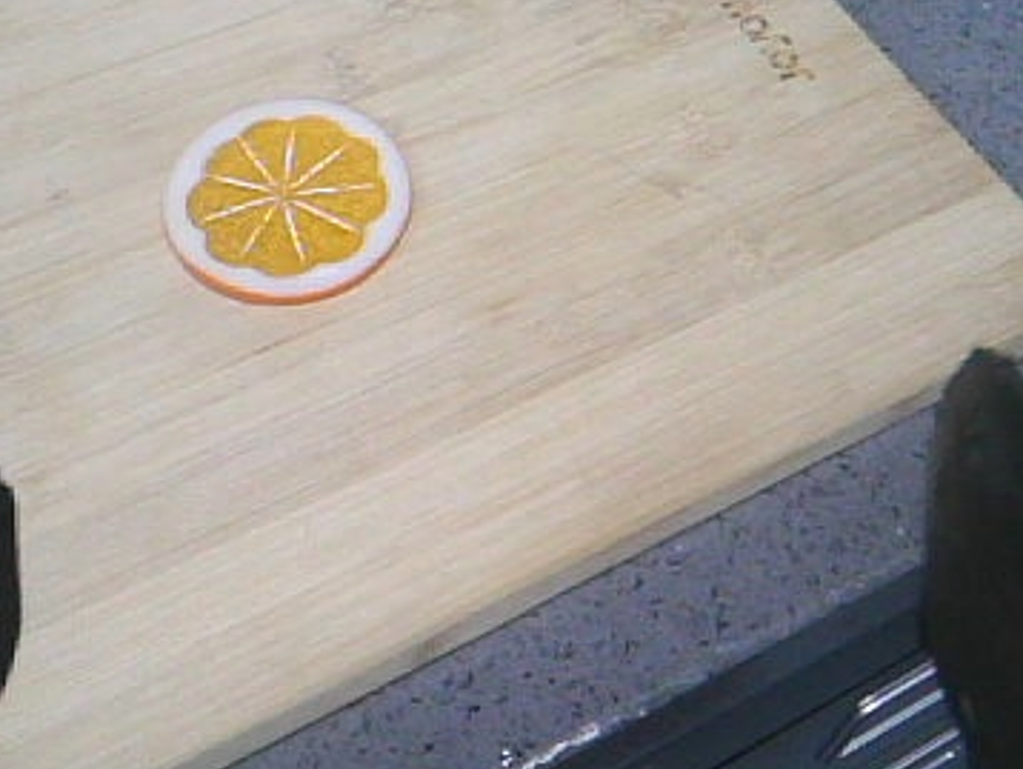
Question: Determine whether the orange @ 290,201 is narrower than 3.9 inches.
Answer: yes

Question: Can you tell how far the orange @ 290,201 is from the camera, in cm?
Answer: 32.8

